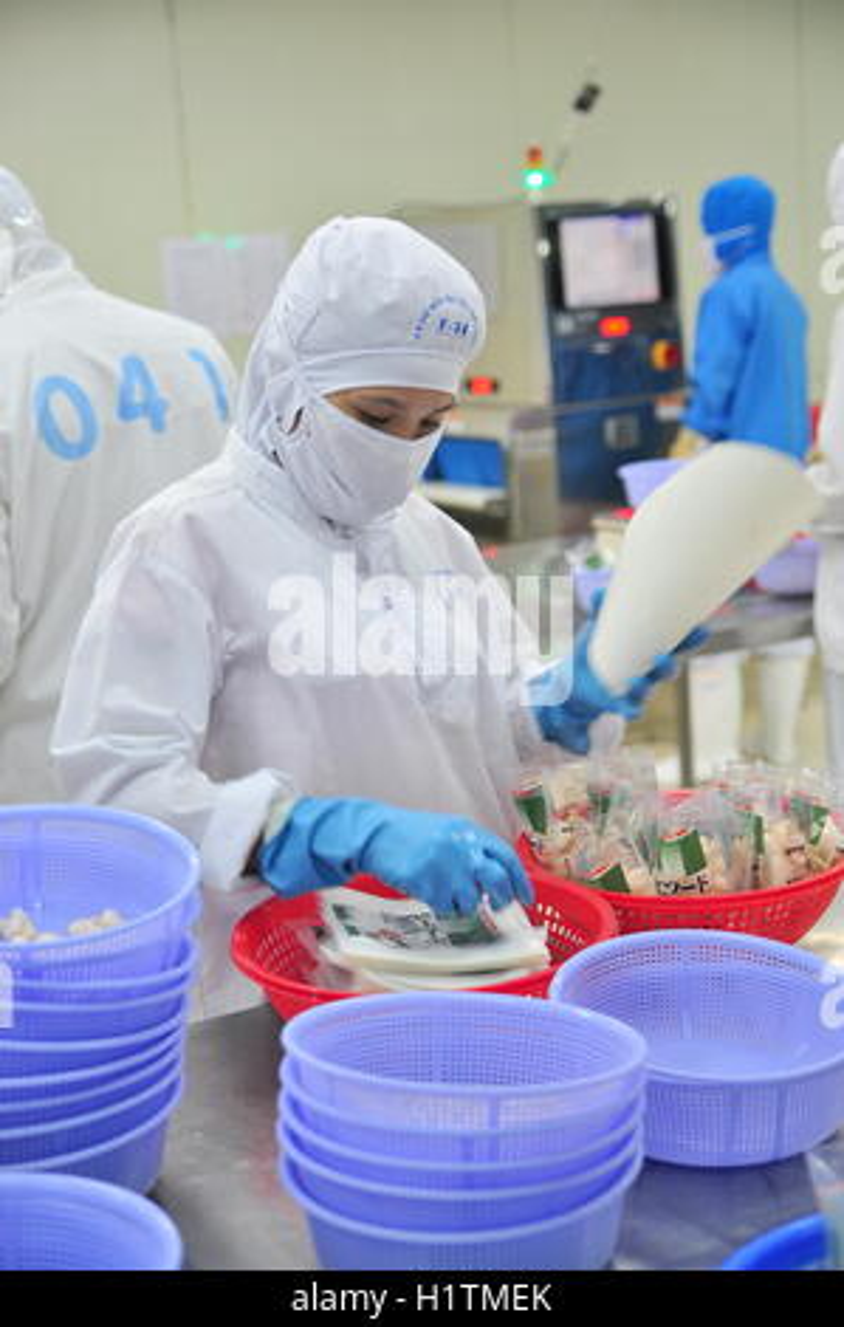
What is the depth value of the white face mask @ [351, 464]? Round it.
About 2.1 metres.
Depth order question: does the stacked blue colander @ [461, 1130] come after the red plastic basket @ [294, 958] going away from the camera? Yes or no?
No.
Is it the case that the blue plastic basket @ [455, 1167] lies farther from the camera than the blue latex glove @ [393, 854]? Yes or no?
No.
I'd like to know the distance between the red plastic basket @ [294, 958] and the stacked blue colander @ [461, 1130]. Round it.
About 0.5 metres apart.
